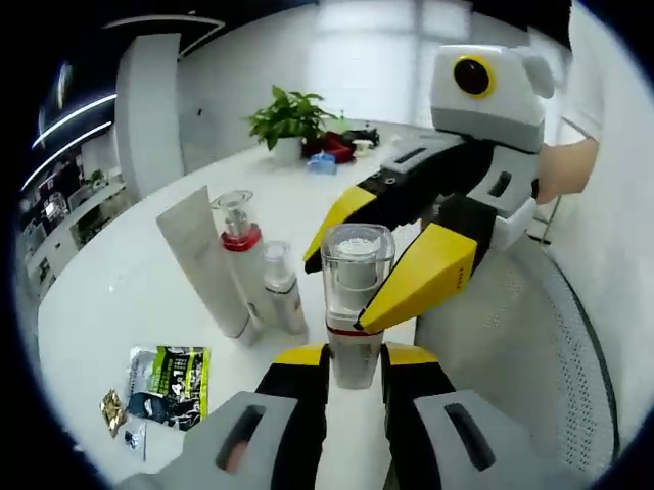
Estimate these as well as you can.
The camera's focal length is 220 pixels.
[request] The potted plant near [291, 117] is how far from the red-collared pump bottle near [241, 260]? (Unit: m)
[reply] 0.83
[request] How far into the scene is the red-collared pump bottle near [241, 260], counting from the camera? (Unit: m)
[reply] 0.19
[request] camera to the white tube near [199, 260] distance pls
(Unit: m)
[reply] 0.15
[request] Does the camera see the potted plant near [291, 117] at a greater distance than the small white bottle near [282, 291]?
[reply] yes
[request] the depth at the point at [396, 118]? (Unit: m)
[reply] 1.85
